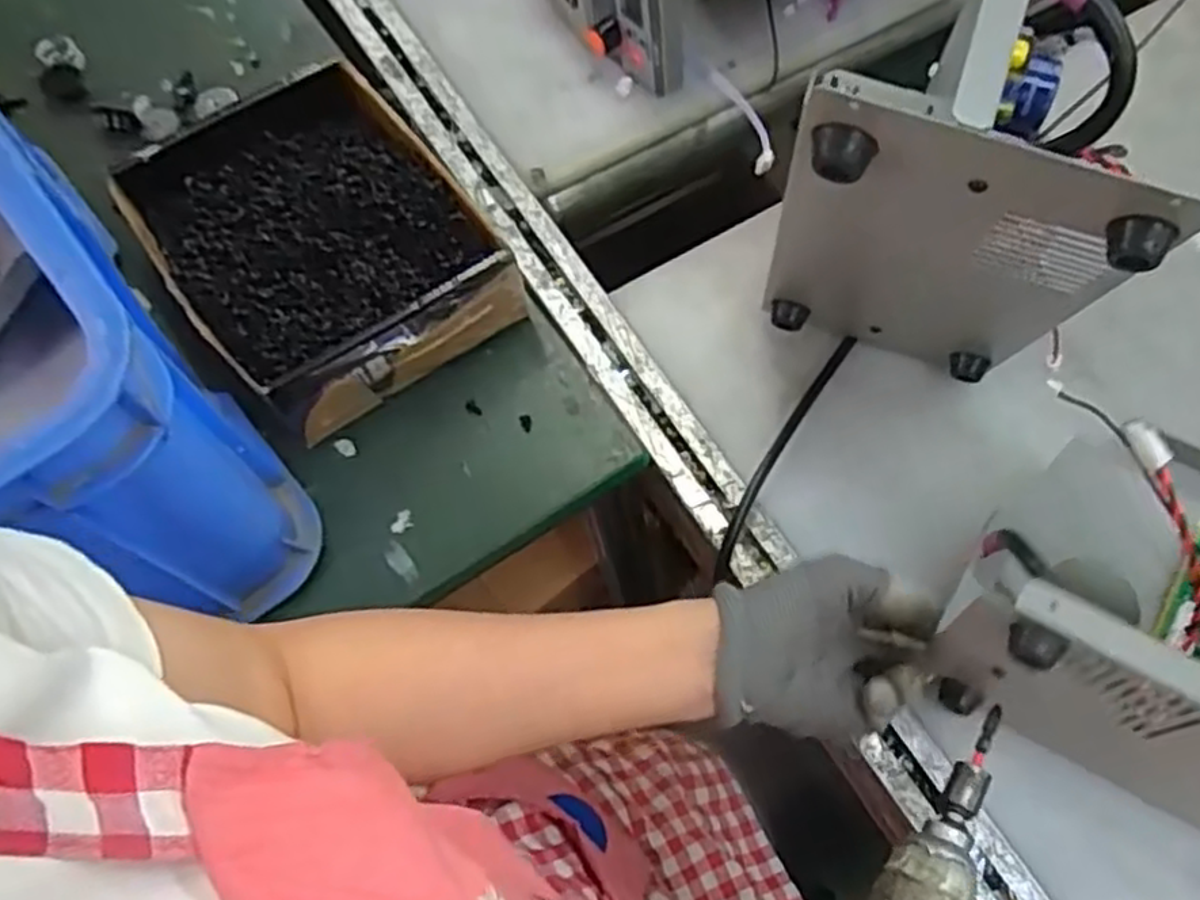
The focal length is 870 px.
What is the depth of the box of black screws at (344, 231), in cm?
54.6
